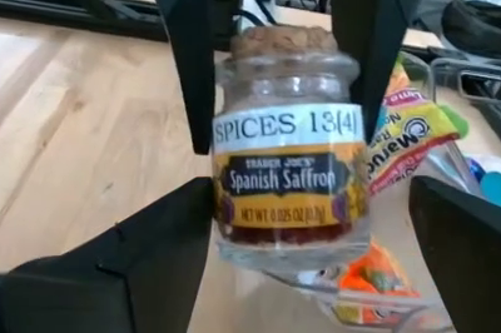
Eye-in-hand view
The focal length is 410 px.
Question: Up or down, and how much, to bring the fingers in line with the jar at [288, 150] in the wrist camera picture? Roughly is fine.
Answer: Estimate: 2cm up.

